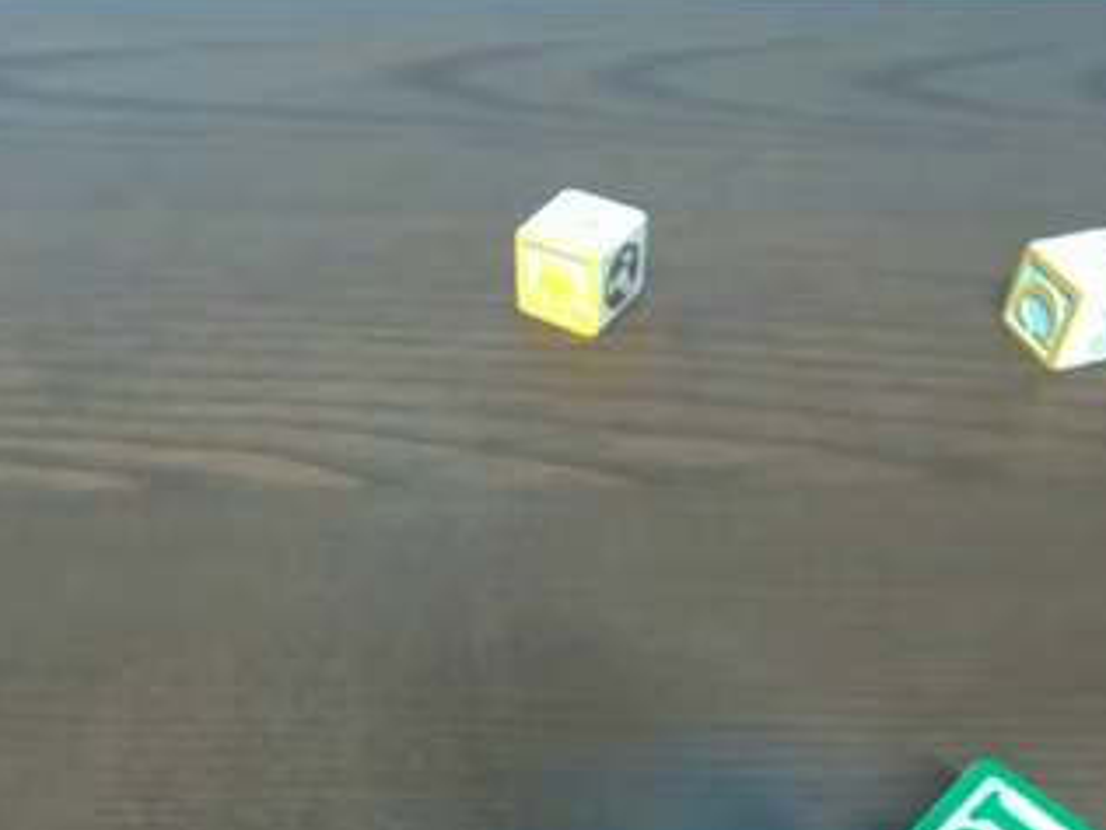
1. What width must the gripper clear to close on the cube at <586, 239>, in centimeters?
4.3 centimeters wide.
